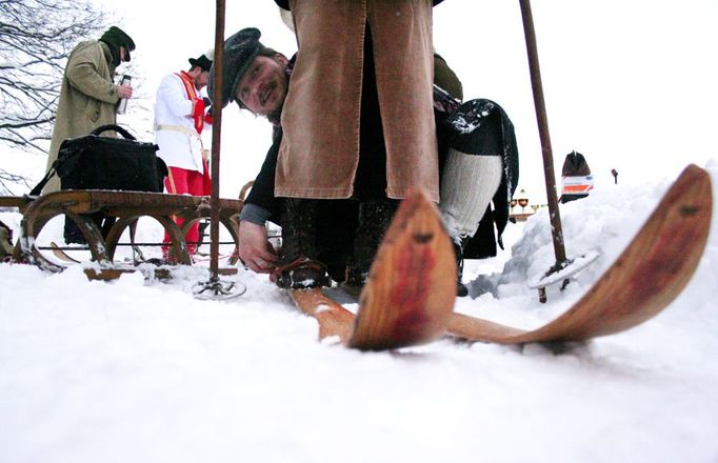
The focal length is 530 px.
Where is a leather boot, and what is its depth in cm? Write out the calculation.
Pixel: (299, 247)
Edges: (298, 198), (300, 288)
Apparent span = √((300 - 298)² + (288 - 198)²) = 90 px
Actual span ≈ 26.6 cm
Distance from the camera = focal length · actual span / apparent span = 530 · 26.6 / 90 = 156.6 cm
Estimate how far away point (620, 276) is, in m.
0.747
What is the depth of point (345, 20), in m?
1.465
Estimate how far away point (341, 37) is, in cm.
146.6
